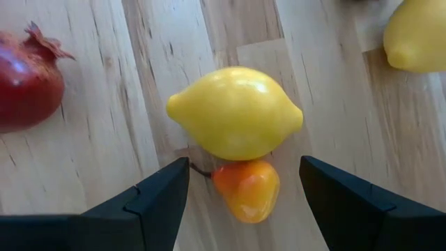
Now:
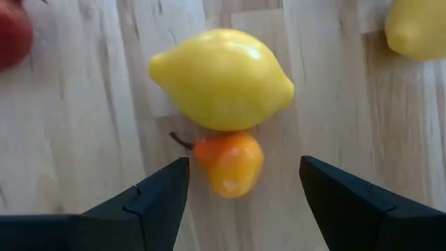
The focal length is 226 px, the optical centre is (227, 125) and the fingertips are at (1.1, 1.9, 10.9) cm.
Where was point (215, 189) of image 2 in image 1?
[237, 216]
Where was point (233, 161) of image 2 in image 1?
[252, 187]
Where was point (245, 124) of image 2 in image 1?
[260, 152]
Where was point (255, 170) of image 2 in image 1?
[273, 194]
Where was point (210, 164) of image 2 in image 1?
[229, 191]
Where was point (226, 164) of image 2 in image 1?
[245, 190]
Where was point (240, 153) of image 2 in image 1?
[257, 178]
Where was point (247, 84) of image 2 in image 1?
[257, 117]
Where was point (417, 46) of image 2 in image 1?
[417, 62]
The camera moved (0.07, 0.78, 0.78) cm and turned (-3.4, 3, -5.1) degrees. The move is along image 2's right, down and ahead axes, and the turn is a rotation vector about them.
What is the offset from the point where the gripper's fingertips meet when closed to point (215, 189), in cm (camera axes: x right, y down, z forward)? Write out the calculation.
In image 1: (237, 216)
Lens distortion: small
Corrected for the turn = (237, 216) rotated by (3.4, -3, 5.1) degrees = (218, 201)
Disparity in y = 201 - 189 = 12 px
Pixels from centre = 201 - 125 = 76 px
Depth = (focal length · move down - pixels from centre · move ahead) / disparity = (226 · 0.78 - 76 · 0.78) / 12 = (176.28 - 59.28) / 12 = 117 / 12 = 9.8 cm
Right of the camera = (x - centre x) · depth / focal length = (215 - 227) · 9.8 / 226 = -0.5 cm
Down from the camera = (y - centre y) · depth / focal length = (189 - 125) · 9.8 / 226 = 2.8 cm
Offset = (right, down, depth) - fingertips = (-0.5, 2.8, 9.8) - (1.1, 1.9, 10.9) = (-1.6, 0.9, -1.1) cm
If I closed now, would that point be between the fingertips? yes
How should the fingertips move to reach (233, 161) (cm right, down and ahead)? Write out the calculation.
In image 1: (252, 187)
Lens distortion: small
Corrected for the turn = (252, 187) rotated by (3.4, -3, 5.1) degrees = (235, 174)
Disparity in y = 174 - 161 = 13 px
Pixels from centre = 174 - 125 = 49 px
Depth = (focal length · move down - pixels from centre · move ahead) / disparity = (226 · 0.78 - 49 · 0.78) / 13 = (176.28 - 38.22) / 13 = 138.06 / 13 = 10.6 cm
Right of the camera = (x - centre x) · depth / focal length = (233 - 227) · 10.6 / 226 = 0.3 cm
Down from the camera = (y - centre y) · depth / focal length = (161 - 125) · 10.6 / 226 = 1.7 cm
Offset = (right, down, depth) - fingertips = (0.3, 1.7, 10.6) - (1.1, 1.9, 10.9) = (-0.8, -0.2, -0.3) cm
If I closed now, would that point be between the fingertips? yes
